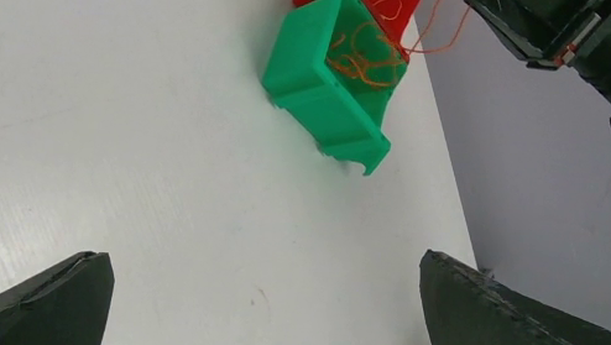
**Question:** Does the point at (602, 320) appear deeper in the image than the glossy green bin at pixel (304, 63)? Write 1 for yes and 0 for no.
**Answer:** 1

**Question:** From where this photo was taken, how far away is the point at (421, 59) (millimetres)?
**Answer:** 846 millimetres

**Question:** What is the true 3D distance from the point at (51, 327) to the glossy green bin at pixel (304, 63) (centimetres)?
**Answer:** 42.0 centimetres

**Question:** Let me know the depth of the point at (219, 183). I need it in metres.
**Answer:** 0.479 metres

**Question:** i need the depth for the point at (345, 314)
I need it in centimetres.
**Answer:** 60.4 centimetres

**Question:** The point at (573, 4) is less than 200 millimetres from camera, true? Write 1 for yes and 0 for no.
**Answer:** 0

